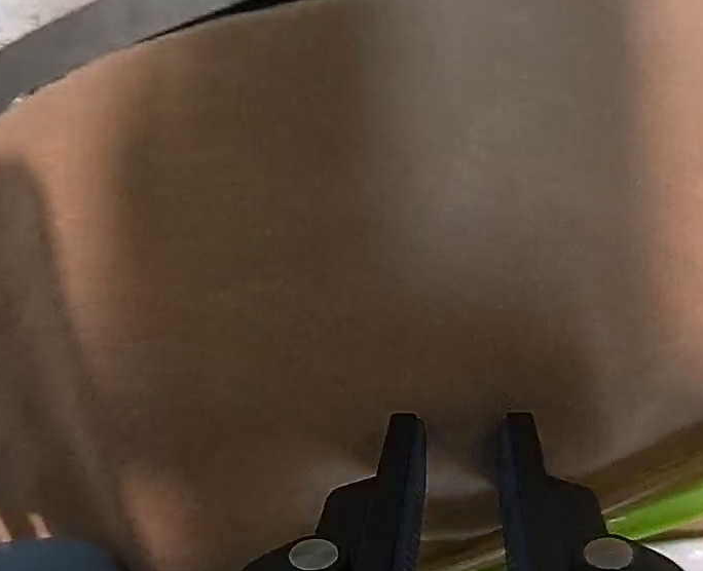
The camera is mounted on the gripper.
**How far from the camera would you say point (162,122) is? Give it in centimeters. Number only.**
13.0

**What distance separates point (576,355) from point (222,100)? Give it in centimeters. Number only.**
8.9

**6.1 centimeters: is point (224,462) farther than that from the camera?**
yes

**Need depth of point (557,207) from the camera. Give it in centimeters. Number only.**
11.7

